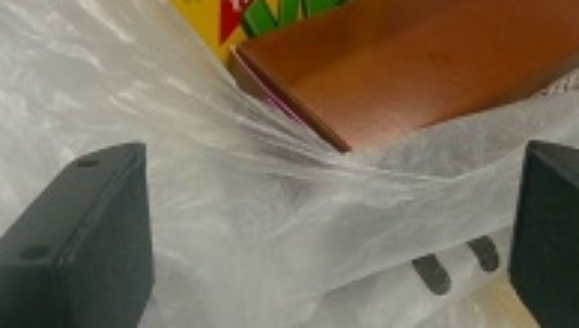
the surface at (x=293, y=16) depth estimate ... 17.8 centimeters.
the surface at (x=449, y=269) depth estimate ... 15.0 centimeters.
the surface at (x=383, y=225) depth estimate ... 12.5 centimeters.
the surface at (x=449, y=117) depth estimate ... 15.2 centimeters.
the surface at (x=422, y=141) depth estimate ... 14.4 centimeters.
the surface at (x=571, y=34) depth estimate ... 18.0 centimeters.
